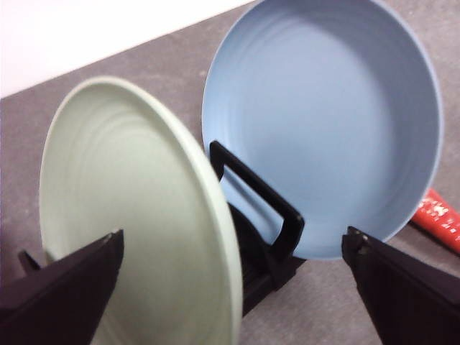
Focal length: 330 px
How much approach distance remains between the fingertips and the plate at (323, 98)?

Still 14.8 centimeters.

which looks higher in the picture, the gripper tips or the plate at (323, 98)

In the picture, the plate at (323, 98) appears higher than the gripper tips.

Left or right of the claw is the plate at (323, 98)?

Right, I think.

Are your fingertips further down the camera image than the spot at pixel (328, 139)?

Yes.

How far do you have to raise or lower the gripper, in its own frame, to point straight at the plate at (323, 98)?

The gripper should go 3.7 centimeters up.

